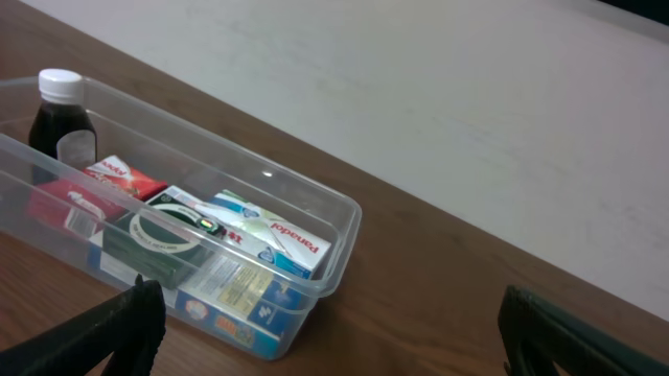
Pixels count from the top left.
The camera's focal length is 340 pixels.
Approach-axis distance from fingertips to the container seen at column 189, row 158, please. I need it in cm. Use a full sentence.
For the fingertips to be even with the container seen at column 189, row 158, the arm must advance 26.1 centimeters.
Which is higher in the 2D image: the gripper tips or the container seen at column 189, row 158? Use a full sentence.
The container seen at column 189, row 158 is higher in the 2D image.
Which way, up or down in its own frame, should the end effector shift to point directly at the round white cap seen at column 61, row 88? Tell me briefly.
Go up.
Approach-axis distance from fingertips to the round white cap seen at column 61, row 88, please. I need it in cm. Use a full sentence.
For the fingertips to be even with the round white cap seen at column 61, row 88, the arm must advance 22.1 centimeters.
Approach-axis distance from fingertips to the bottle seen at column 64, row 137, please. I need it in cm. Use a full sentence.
For the fingertips to be even with the bottle seen at column 64, row 137, the arm must advance 21.9 centimeters.
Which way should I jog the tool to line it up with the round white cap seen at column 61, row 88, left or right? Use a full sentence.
In the photo, the round white cap seen at column 61, row 88 is found to the left of the gripper.
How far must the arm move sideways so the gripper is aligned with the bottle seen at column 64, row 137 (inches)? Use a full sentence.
To line the gripper up with the bottle seen at column 64, row 137, it needs to move 9.5 inches left.
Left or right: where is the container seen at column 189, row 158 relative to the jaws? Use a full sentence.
For alignment with the container seen at column 189, row 158, the direction of travel is left.
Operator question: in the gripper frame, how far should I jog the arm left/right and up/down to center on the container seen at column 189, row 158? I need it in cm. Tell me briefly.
Move the gripper 15.0 centimeters left and 4.9 centimeters down.
